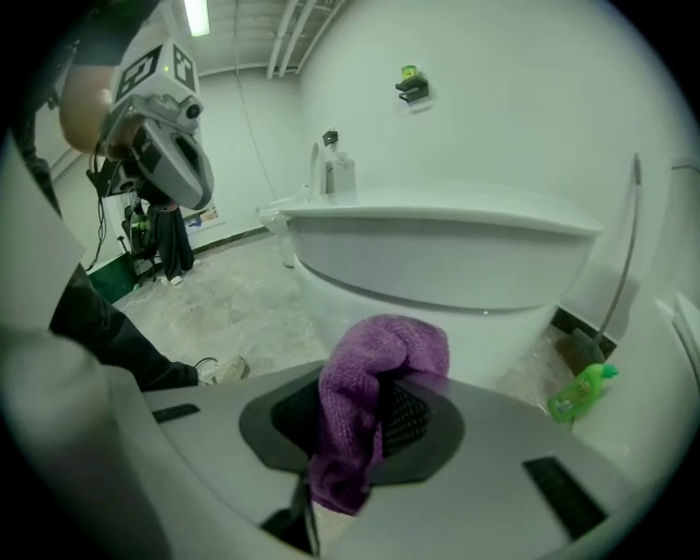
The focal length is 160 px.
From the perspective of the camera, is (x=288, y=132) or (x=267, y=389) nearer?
(x=267, y=389)

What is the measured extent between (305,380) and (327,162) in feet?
4.10

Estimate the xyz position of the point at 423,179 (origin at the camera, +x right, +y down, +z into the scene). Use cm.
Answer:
(43.3, -60.5, 88.0)

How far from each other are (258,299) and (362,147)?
57.26 inches

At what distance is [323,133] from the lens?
1.66 metres

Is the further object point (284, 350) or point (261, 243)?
point (261, 243)

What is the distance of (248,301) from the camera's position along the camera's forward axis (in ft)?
2.85

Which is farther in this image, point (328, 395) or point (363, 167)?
point (363, 167)

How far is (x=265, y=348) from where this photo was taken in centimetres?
58.3

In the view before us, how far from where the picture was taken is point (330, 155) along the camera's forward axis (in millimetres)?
1710

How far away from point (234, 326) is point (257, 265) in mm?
751

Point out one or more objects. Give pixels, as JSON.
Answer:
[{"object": "green bottle", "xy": [580, 393]}, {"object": "cloth", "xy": [376, 383]}]

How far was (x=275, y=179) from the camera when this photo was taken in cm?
225.6

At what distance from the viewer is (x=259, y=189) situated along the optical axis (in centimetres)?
221.8

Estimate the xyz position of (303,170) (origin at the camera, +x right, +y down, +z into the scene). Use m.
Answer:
(-0.814, -1.779, 2.366)

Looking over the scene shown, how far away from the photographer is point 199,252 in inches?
82.53

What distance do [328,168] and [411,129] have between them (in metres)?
0.60

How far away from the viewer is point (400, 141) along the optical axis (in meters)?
0.89
